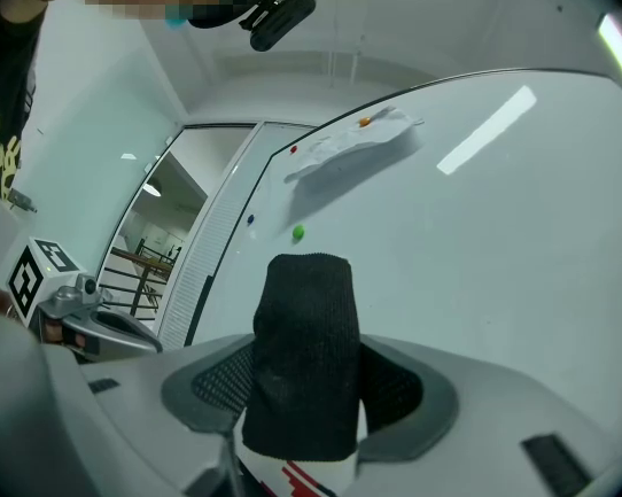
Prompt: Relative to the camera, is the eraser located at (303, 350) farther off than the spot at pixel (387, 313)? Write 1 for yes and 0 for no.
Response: 0

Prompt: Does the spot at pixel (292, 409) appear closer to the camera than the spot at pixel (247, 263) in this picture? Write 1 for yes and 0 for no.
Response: 1

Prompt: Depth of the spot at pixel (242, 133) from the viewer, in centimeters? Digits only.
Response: 110.5

